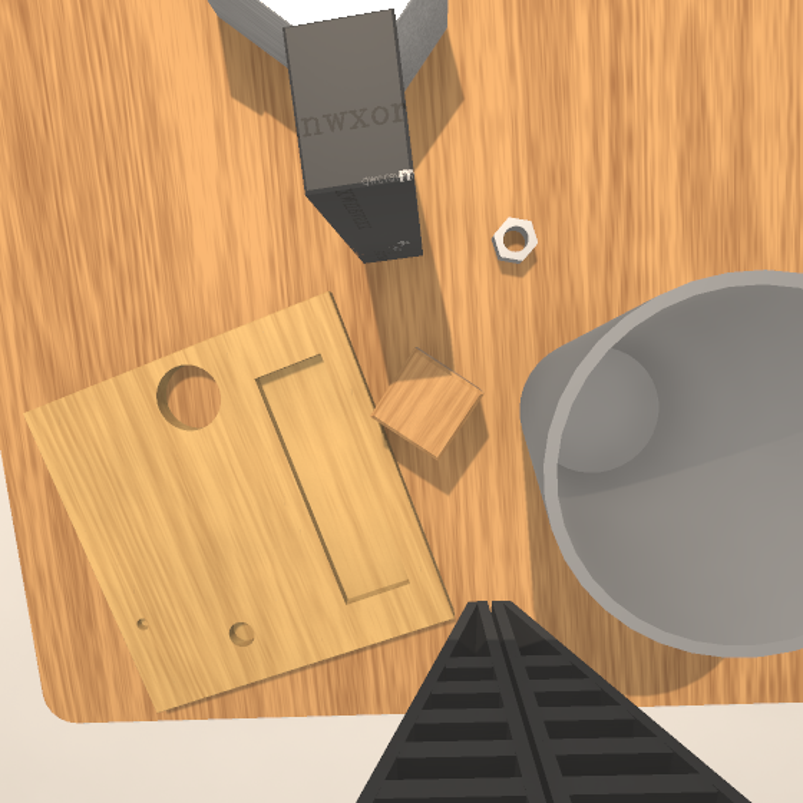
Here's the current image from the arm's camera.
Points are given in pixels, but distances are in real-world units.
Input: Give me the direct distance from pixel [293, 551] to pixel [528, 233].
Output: 17.2 centimeters
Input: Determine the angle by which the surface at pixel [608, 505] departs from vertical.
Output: 7°
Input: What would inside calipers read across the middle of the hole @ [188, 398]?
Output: 3.0 centimeters
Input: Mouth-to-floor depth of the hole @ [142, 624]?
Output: 0.3 centimeters
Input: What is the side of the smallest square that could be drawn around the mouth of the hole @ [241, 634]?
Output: 1.2 centimeters
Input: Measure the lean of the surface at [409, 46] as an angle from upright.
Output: 0°
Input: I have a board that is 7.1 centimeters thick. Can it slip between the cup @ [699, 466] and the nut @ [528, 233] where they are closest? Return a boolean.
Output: false
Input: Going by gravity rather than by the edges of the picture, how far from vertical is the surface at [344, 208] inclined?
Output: 0°
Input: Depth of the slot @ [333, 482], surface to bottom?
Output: 0.5 centimeters
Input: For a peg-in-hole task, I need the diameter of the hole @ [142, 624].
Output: 0.6 centimeters
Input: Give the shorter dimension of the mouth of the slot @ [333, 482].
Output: 3.2 centimeters
